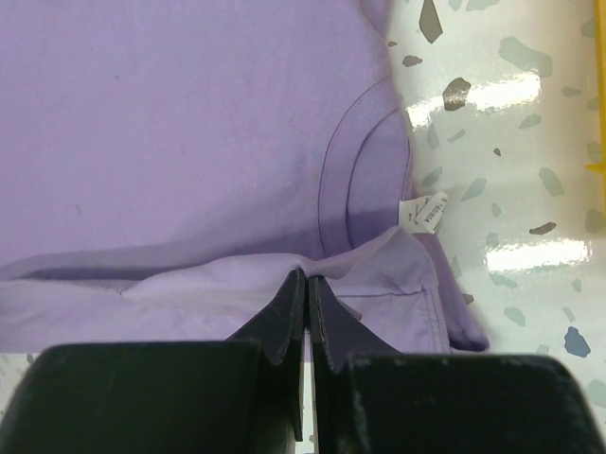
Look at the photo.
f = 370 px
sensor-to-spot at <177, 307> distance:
33.0 centimeters.
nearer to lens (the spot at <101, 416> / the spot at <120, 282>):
The spot at <101, 416>.
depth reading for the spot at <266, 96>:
25.7 centimeters.
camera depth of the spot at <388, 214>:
25.1 centimeters.
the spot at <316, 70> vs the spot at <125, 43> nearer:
The spot at <316, 70>.
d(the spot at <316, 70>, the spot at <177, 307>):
22.9 centimeters.
